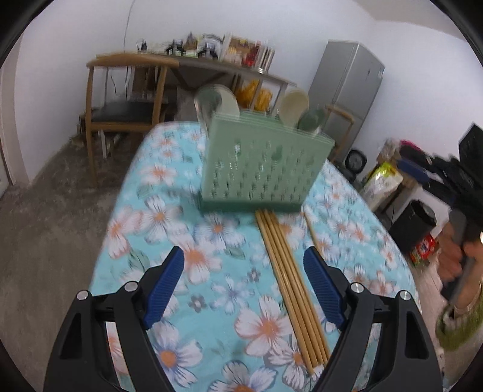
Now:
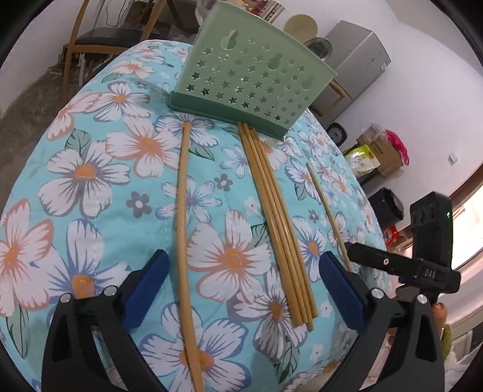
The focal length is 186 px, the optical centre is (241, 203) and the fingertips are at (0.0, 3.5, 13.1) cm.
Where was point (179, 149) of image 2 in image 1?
[217, 253]
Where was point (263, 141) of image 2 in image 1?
[282, 223]
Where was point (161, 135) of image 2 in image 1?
[201, 244]
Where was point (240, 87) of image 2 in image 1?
[254, 184]
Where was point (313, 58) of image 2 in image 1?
[310, 140]
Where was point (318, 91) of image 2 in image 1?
[320, 165]
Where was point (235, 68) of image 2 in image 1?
[246, 170]
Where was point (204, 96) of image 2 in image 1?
[227, 199]
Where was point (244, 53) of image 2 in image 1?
[250, 155]
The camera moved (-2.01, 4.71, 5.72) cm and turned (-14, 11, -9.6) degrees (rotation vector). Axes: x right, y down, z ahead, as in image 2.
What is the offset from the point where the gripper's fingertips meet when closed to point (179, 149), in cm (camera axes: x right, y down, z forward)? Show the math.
Same point in image 1: (217, 253)
Lens distortion: too large to triangulate
Estimated depth: about 14.9 cm
Right of the camera: about -5.3 cm
Down from the camera: about -4.7 cm
From the fingertips = (right, down, depth) - fingertips = (-5.3, -4.7, 14.9) - (0.0, 3.5, 13.1) = (-5.3, -8.2, 1.8) cm
Would the fingertips close on that exact spot? no
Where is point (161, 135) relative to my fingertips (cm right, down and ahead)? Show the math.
Same point in image 1: (201, 244)
Lens distortion: too large to triangulate
Estimated depth: about 14.4 cm
Right of the camera: about -7.0 cm
Down from the camera: about -5.9 cm
From the fingertips = (right, down, depth) - fingertips = (-7.0, -5.9, 14.4) - (0.0, 3.5, 13.1) = (-7.0, -9.4, 1.3) cm
Would the fingertips close on that exact spot? no
